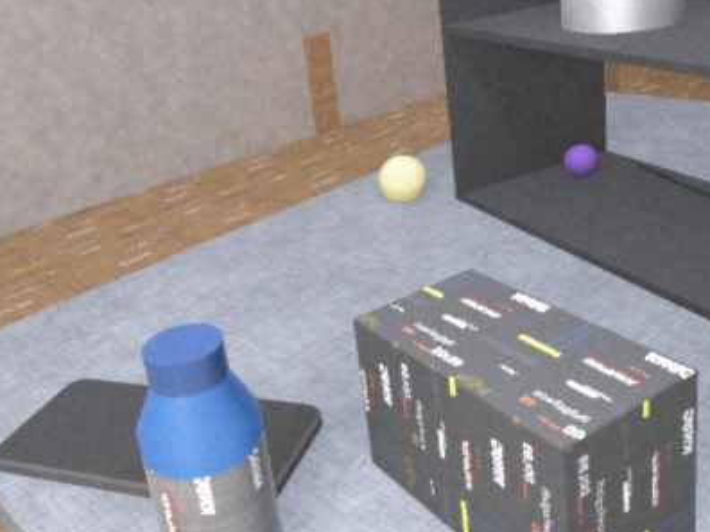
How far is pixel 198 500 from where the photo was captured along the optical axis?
12.29 inches

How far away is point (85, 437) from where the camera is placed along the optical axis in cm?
43.5

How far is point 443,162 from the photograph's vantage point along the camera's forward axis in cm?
78.9

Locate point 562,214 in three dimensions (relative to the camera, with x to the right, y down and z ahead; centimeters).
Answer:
(15.2, -3.9, 62.8)

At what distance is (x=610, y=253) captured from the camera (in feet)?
1.834

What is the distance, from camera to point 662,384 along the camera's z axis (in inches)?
11.86

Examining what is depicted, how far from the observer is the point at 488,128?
0.682 metres

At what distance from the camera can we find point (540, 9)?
646mm

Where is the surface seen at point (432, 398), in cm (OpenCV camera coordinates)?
(3.0, 5.1, 33.5)

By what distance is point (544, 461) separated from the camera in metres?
0.287

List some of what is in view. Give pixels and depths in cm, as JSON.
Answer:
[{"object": "ball", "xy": [581, 162], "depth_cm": 67.3}]
